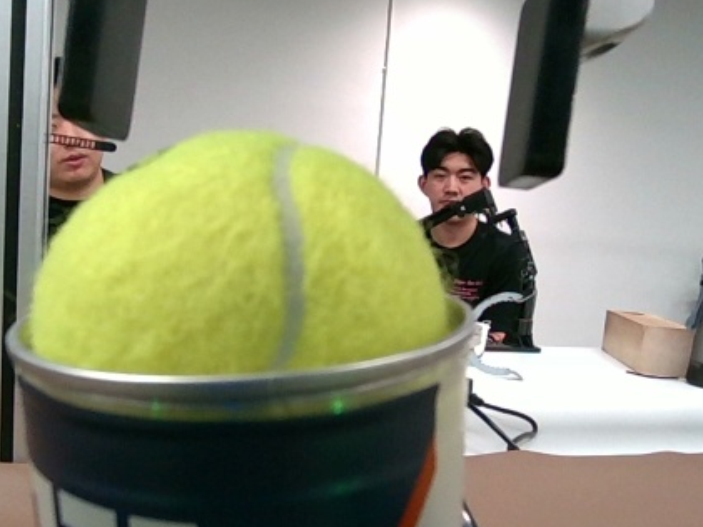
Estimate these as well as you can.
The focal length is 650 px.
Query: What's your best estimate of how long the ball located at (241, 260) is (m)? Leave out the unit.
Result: 0.057
